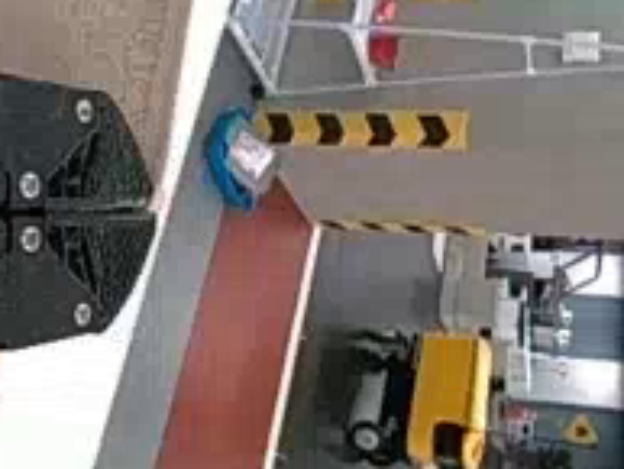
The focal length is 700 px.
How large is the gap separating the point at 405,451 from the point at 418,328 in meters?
1.846

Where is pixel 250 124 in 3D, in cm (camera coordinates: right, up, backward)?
(-20.5, 38.1, -245.2)

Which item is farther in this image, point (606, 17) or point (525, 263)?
point (525, 263)

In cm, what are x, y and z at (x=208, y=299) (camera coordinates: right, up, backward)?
(-33.7, -21.4, -240.7)

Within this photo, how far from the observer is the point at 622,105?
7.015ft

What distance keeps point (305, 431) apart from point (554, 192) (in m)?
1.693

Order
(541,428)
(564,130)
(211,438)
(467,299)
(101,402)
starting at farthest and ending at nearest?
(541,428)
(467,299)
(211,438)
(564,130)
(101,402)

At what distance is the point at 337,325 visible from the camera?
3.813m

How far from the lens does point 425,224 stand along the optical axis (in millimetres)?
2958

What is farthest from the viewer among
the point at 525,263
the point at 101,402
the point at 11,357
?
the point at 525,263

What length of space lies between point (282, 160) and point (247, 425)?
40.67 inches

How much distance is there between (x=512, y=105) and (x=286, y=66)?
2.829 feet

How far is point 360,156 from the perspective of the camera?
2.562 m

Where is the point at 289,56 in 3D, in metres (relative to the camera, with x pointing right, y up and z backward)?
(-0.079, 0.669, -2.636)

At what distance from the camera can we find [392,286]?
16.255 ft

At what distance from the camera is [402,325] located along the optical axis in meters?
5.315

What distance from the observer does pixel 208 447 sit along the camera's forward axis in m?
2.484

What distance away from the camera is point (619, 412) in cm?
1320.5

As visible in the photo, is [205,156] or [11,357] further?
[205,156]

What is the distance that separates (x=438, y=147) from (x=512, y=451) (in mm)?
12824

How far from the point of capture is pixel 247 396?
276.6 cm

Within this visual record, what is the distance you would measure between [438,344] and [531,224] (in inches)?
60.23

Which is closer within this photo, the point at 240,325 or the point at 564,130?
the point at 564,130
